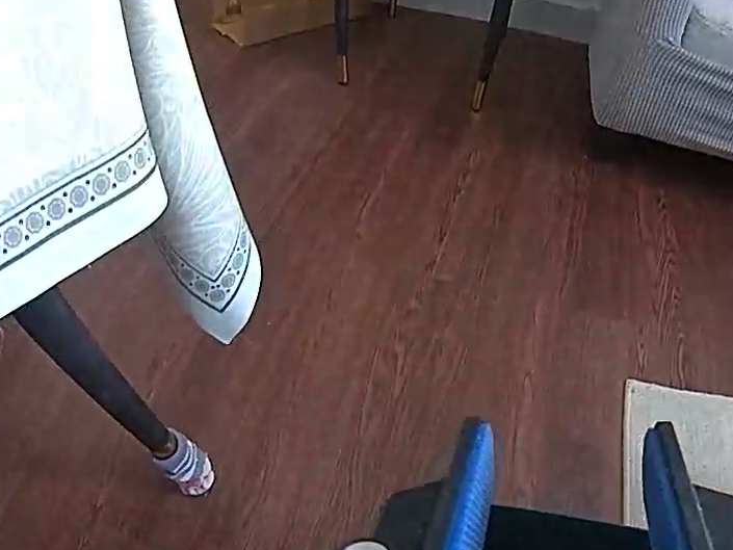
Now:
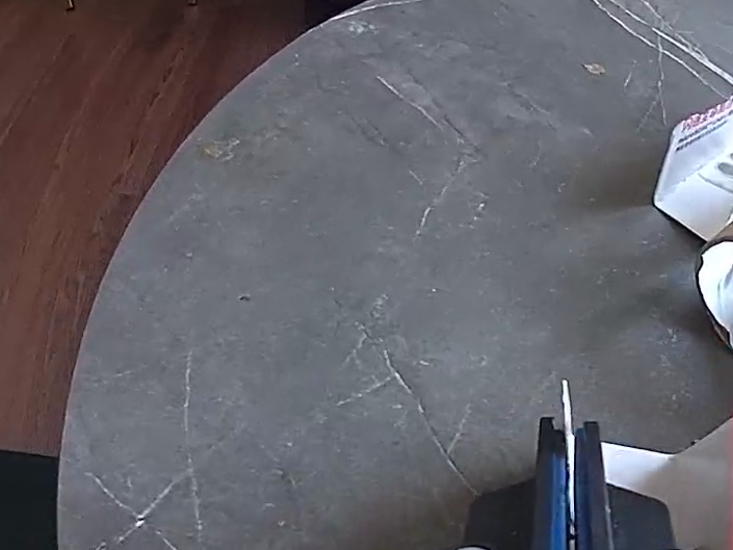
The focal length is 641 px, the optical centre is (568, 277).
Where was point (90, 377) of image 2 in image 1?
out of view
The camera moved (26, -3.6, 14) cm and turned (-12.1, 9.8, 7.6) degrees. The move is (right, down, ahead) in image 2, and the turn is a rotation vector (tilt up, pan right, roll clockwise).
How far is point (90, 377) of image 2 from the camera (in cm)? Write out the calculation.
Same point in image 1: out of view, so can't triangulate
Depth ≈ 11.7 cm
